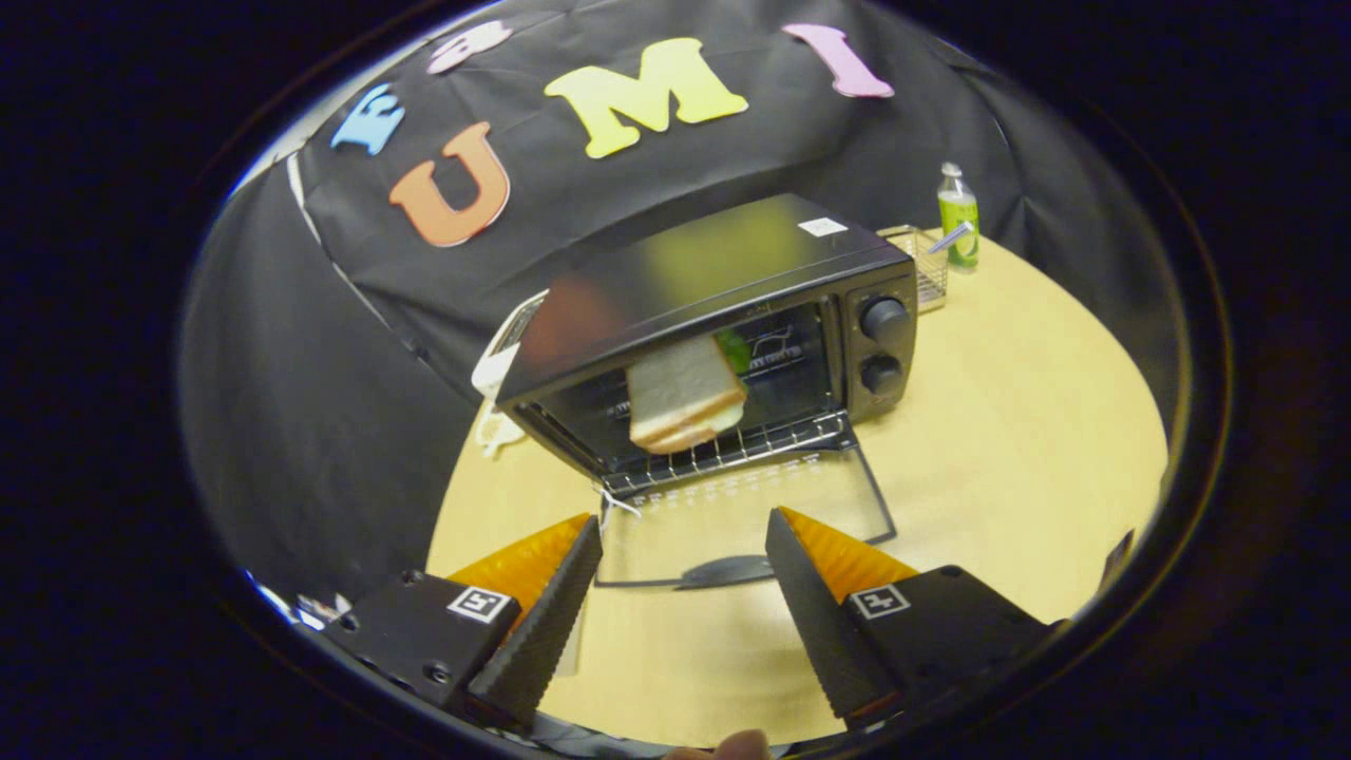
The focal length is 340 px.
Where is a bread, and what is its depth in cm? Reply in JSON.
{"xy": [683, 393], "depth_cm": 28.0}
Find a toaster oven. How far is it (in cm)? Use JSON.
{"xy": [728, 326], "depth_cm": 20.1}
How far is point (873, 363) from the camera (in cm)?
23.1
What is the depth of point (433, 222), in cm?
54.0
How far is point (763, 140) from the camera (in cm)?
49.4
